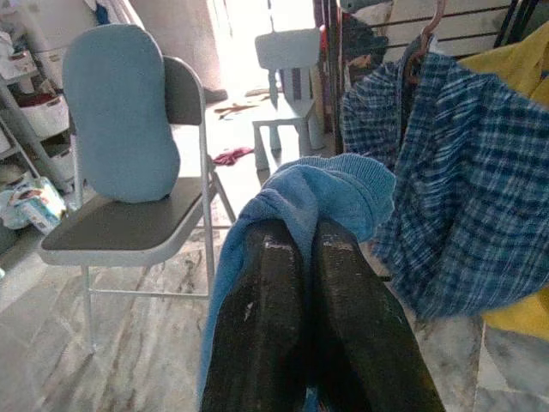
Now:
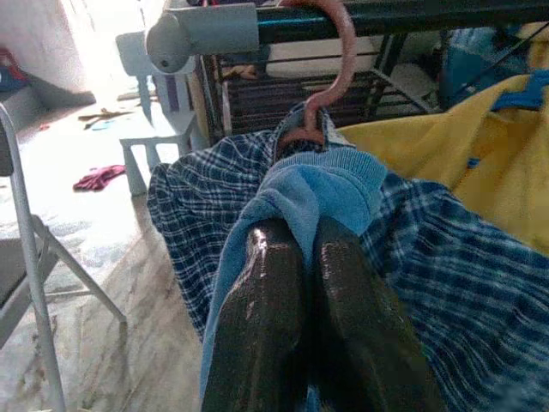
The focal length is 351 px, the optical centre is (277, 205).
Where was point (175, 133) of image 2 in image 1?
[296, 116]
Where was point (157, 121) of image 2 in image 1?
[282, 108]
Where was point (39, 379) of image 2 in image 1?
[191, 288]
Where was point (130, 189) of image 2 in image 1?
[256, 164]
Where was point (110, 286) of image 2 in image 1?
hidden
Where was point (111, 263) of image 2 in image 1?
hidden
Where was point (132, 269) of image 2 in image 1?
hidden
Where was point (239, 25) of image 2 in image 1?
out of view
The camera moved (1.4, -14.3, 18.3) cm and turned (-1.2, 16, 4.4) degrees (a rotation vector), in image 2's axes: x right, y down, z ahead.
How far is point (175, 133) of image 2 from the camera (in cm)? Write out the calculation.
In image 1: (296, 116)
Lens distortion: small
Without the rotation = (296, 116) rotated by (1.2, -16, -4.4) degrees = (189, 108)
Parallax in y = 108 − 133 = -25 px
Pixels from centre = 108 − 205 = -97 px
Depth = (focal length × move down − pixels from centre × move ahead) ÷ parallax = (351 × (-14.3) − (-97) × 18.3) ÷ (-25) = (-5019.3 − (-1775.1)) ÷ (-25) = -3244.2 ÷ (-25) = 129.8 cm
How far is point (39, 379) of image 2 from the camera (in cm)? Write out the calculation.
In image 1: (191, 288)
Lens distortion: small
Without the rotation = (191, 288) rotated by (1.2, -16, -4.4) degrees = (85, 300)
Parallax in y = 300 − 379 = -79 px
Pixels from centre = 300 − 205 = 95 px
Depth = (focal length × move down − pixels from centre × move ahead) ÷ parallax = (351 × (-14.3) − 95 × 18.3) ÷ (-79) = (-5019.3 − 1738.5) ÷ (-79) = -6757.8 ÷ (-79) = 85.5 cm
